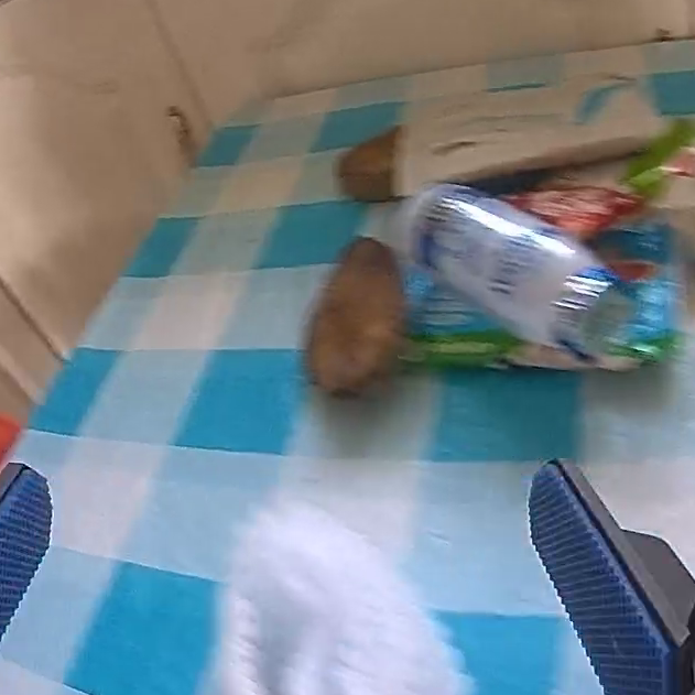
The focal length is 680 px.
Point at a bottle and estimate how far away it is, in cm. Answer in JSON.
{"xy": [533, 278], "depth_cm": 21.5}
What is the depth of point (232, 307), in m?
0.342
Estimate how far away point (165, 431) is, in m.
0.292
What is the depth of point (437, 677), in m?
0.134
